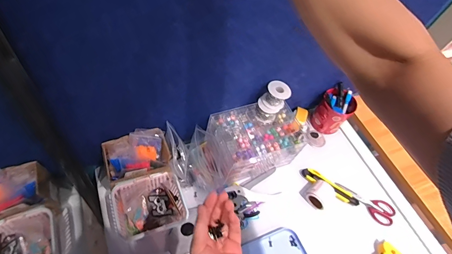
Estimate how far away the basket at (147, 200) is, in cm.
70.5
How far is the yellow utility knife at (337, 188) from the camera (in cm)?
80.1
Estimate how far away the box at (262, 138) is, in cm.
80.6
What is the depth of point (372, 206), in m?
0.78
